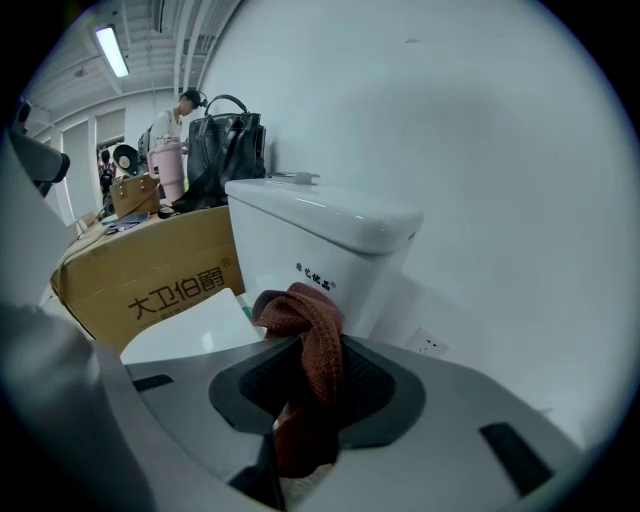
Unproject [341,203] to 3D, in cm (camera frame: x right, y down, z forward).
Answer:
(1.6, -4.0, 10.6)

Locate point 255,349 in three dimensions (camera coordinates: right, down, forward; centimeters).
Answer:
(-3.7, 5.3, 7.7)

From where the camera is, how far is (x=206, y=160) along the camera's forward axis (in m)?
0.326

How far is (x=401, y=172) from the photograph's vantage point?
226 millimetres

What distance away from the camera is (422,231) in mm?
233

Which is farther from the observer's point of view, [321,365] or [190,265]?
[190,265]

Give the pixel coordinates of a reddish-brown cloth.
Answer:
(312, 350)

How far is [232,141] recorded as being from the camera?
349 millimetres

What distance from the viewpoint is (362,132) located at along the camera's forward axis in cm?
24.4

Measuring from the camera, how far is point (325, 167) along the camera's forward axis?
33.8 cm

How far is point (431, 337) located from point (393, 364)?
1.029 ft

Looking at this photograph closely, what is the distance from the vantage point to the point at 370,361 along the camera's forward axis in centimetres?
6.6

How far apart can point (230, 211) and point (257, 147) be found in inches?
10.45

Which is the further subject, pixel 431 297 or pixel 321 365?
pixel 431 297

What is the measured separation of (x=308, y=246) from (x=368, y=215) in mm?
58

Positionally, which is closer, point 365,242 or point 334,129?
point 365,242

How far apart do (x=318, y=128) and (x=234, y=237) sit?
343 mm

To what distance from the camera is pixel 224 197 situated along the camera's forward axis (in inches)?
15.76
